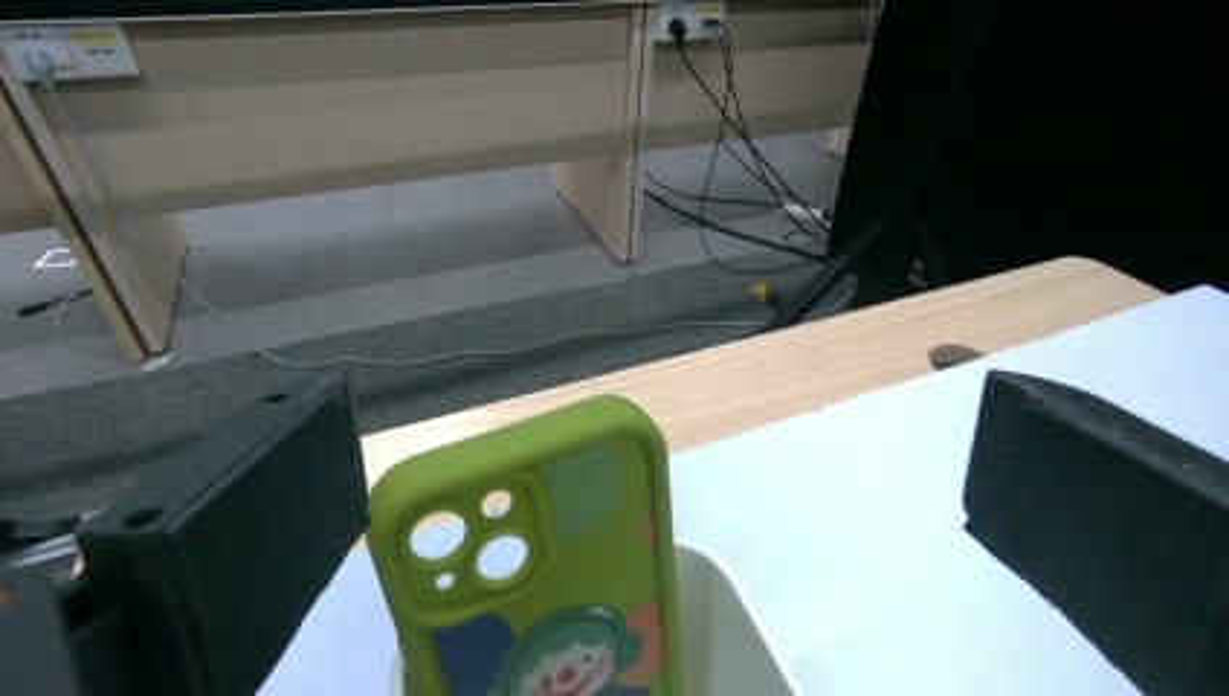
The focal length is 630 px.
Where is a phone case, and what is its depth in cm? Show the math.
Location: (537, 558)
Opposite edges: (374, 564), (672, 543)
Apparent size = √((672 − 374)² + (564 − 543)²) = 299 px
Real size ≈ 7.7 cm
Distance from the camera = focal length × real size / apparent size = 630 × 7.7 / 299 = 16.2 cm
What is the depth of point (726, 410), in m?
0.406
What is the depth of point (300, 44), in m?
1.192
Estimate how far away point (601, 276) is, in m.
1.746
